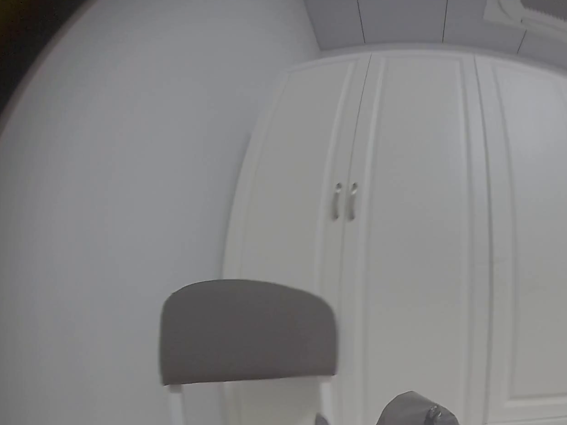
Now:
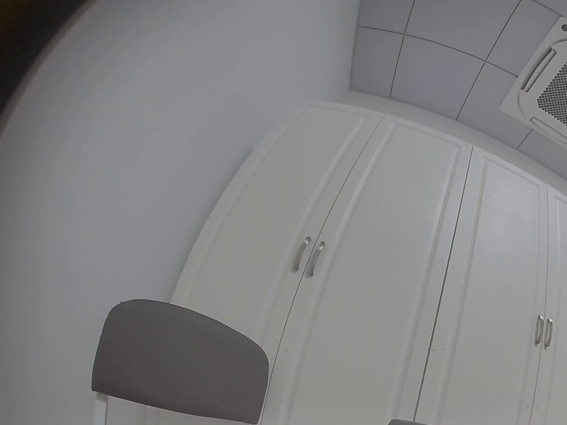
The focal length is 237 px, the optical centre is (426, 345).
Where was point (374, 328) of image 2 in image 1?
[430, 253]
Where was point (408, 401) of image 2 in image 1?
[481, 318]
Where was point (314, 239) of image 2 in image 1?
[345, 184]
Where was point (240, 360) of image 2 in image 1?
[306, 314]
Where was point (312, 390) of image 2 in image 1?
[382, 328]
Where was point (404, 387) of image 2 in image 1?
[473, 306]
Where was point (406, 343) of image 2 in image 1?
[466, 261]
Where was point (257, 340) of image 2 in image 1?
[317, 295]
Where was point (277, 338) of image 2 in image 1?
[336, 287]
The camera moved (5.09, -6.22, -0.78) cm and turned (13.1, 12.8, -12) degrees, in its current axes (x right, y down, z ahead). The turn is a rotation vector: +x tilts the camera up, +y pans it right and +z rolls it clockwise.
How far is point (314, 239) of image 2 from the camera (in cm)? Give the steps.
Same point in image 1: (345, 184)
Lens distortion: too large to triangulate
Depth by eye ≈ 61.1 cm
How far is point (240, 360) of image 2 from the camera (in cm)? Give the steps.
Same point in image 1: (306, 314)
Lens distortion: too large to triangulate
Depth by eye ≈ 45.1 cm
